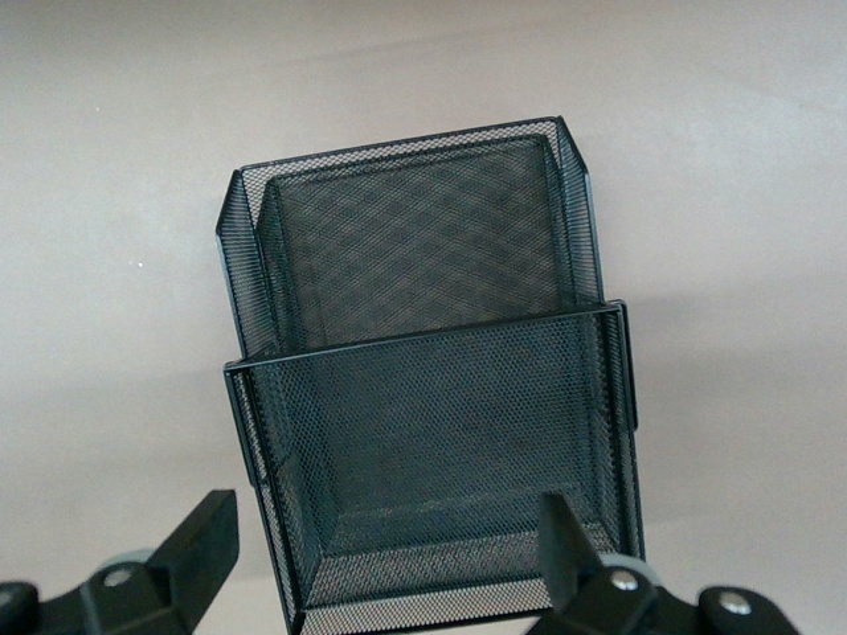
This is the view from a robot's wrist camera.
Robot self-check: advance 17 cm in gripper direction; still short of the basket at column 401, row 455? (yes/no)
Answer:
Yes
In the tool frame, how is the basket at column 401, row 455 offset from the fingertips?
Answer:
Left 1.0 cm, down 10.3 cm, forward 30.3 cm
